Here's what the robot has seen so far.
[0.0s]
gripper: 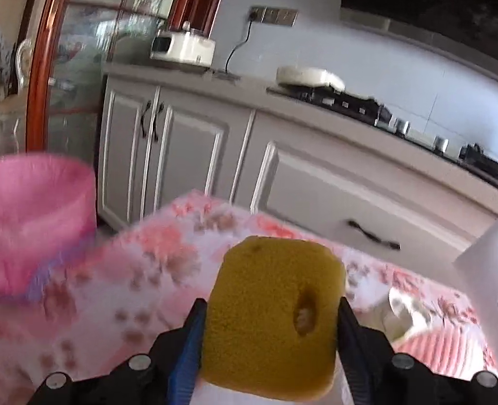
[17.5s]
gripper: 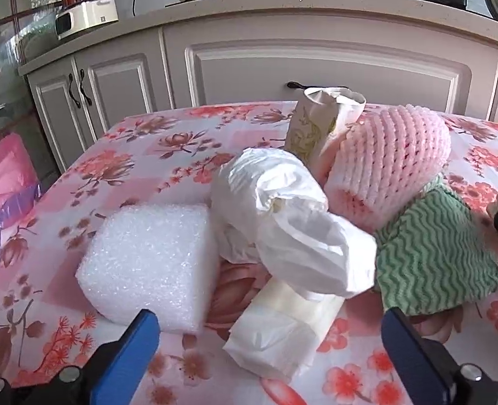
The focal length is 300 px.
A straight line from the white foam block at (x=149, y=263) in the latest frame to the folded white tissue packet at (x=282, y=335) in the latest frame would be 7.4 centimeters long.
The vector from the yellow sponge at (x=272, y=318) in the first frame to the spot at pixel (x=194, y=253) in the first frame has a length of 29.1 centimeters.
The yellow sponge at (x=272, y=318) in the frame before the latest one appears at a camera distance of 10.5 centimeters.
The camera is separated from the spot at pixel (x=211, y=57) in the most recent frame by 62.0 centimeters.
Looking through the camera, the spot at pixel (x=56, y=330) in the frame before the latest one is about 21.5 centimeters away.
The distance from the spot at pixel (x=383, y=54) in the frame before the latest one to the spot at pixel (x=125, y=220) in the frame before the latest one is 122.6 centimeters.
